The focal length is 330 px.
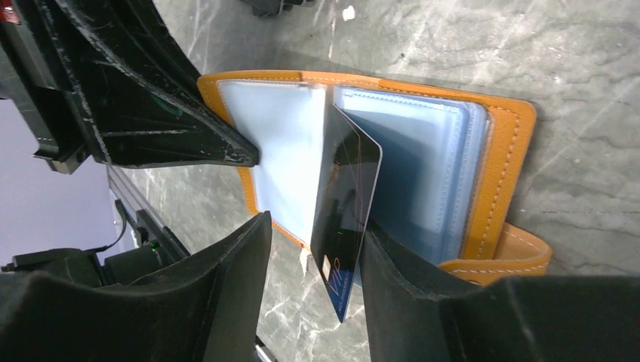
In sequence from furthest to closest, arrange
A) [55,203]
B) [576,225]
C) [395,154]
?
[55,203] > [395,154] > [576,225]

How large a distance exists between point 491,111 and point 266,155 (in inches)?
4.85

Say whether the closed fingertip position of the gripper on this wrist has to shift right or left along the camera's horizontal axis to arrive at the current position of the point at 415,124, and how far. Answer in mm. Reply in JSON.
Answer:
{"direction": "right", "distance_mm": 37}

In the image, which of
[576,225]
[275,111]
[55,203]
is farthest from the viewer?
[55,203]

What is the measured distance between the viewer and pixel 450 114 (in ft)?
0.343

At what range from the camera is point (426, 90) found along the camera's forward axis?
0.393ft

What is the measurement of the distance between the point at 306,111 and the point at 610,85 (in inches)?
4.45

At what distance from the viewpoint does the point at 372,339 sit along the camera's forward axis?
4.13 inches

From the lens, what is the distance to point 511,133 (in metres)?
0.100

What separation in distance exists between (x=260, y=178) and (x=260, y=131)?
3.4 cm

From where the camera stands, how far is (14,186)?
0.524 metres

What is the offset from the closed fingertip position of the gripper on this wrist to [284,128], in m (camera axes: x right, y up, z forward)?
(-0.016, 0.045, 0.023)

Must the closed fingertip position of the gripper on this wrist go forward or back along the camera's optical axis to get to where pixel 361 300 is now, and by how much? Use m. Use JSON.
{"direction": "forward", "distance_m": 0.027}

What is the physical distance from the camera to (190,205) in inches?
13.26

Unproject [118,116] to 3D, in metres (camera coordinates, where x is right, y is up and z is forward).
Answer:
(-0.108, 0.033, 0.169)

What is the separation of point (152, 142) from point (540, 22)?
18.4cm

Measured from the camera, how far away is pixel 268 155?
188 mm

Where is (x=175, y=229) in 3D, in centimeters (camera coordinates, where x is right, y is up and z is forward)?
(-18.1, -6.0, 39.2)

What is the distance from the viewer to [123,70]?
14.7cm

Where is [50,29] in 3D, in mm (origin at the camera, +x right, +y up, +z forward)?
(-112, 61, 132)

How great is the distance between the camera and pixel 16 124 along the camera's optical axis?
0.494 meters

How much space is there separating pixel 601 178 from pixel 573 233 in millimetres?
19

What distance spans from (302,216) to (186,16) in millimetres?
193

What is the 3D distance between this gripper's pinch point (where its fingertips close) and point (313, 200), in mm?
26

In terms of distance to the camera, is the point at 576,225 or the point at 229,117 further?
the point at 229,117

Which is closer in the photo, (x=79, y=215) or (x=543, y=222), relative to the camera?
(x=543, y=222)

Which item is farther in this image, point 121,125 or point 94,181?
point 94,181
